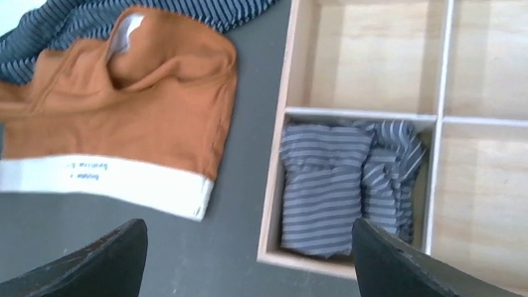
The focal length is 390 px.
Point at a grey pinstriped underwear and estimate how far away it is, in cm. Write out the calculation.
Location: (349, 173)
Endpoints: (285, 189), (412, 188)
Size in pixels = √((412 − 285)² + (189 − 188)²) = 127 px
True size ≈ 9.1 cm
Distance = focal length × true size ÷ size in pixels = 390 × 9.1 ÷ 127 = 27.9 cm
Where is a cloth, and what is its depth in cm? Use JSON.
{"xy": [121, 116], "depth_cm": 39.3}
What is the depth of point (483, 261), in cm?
28.0
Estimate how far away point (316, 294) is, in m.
0.317
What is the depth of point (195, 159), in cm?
35.7
